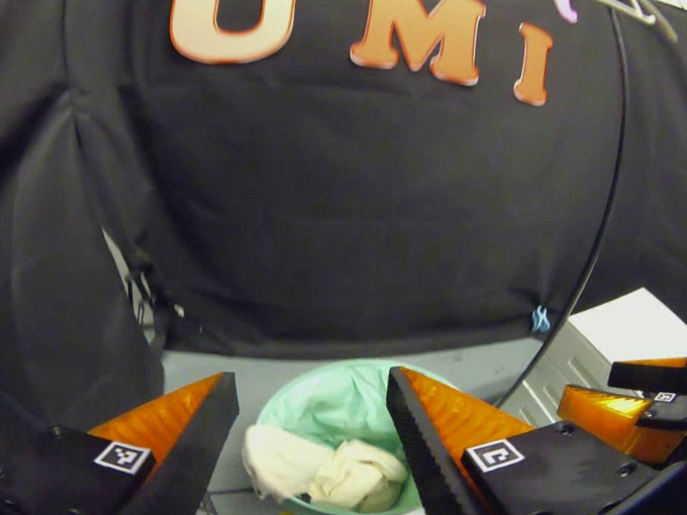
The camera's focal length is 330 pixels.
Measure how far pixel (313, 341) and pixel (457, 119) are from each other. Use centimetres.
92.6 centimetres
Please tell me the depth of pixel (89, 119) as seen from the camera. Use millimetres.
478 millimetres
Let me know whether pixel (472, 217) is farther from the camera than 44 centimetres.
yep
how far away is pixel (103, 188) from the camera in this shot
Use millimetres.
589 millimetres
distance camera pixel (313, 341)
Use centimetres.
112.7 centimetres
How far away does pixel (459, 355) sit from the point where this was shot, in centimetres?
118.0 centimetres
